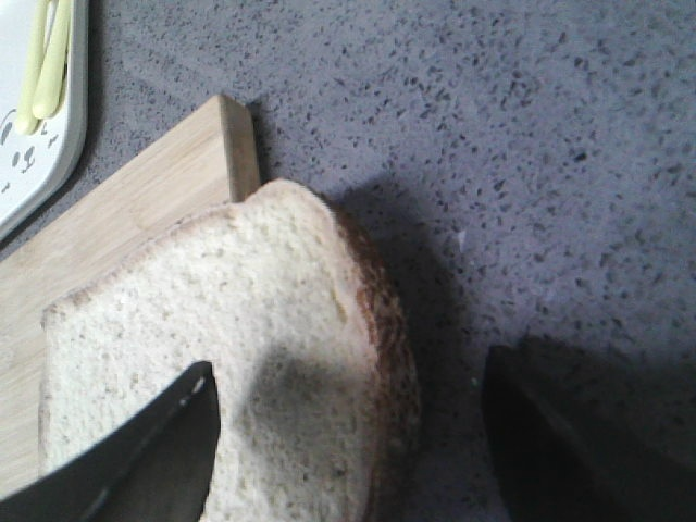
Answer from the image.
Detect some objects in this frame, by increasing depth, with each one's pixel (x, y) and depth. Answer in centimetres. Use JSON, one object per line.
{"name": "bread slice", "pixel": [298, 318], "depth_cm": 13.0}
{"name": "wooden cutting board", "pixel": [209, 158], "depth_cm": 19.6}
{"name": "white plastic tray", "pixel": [34, 166], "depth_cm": 32.7}
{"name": "pale green utensil", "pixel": [51, 76], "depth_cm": 33.4}
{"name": "pale green utensil", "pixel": [25, 123], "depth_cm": 33.7}

